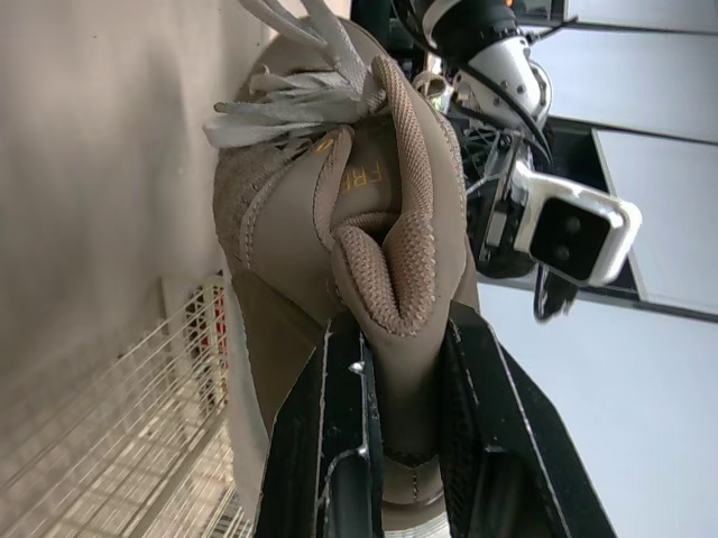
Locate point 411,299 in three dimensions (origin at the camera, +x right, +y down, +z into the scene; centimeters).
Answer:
(0.9, 0.4, 7.3)

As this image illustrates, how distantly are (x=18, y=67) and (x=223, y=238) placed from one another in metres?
0.14

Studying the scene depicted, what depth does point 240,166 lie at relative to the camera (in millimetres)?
122

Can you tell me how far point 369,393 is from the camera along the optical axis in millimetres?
64

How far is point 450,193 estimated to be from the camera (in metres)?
0.09

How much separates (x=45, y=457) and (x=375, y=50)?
24.8 centimetres

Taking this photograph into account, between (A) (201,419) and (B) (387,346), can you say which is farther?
(A) (201,419)

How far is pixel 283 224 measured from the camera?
10.5 cm

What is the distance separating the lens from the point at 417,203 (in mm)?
86

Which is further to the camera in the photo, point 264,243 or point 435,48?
point 435,48

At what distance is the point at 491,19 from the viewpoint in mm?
315

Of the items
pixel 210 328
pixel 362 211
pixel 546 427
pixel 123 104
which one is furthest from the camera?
pixel 210 328

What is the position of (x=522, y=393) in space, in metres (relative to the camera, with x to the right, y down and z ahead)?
(0.024, 0.018, 0.064)

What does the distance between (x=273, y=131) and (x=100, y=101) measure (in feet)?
0.52

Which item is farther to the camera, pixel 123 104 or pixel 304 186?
pixel 123 104

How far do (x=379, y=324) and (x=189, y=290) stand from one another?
0.942 feet

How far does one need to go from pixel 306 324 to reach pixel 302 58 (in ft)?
0.26

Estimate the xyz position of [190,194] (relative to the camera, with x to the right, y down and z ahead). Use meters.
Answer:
(-0.119, -0.055, 0.309)

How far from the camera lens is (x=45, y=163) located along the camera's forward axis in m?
0.20

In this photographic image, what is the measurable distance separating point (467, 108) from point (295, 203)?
27.8cm

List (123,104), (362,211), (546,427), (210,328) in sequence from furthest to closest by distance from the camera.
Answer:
(210,328)
(123,104)
(362,211)
(546,427)

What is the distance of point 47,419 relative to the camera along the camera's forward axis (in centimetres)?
22.2

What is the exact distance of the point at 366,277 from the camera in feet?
0.25
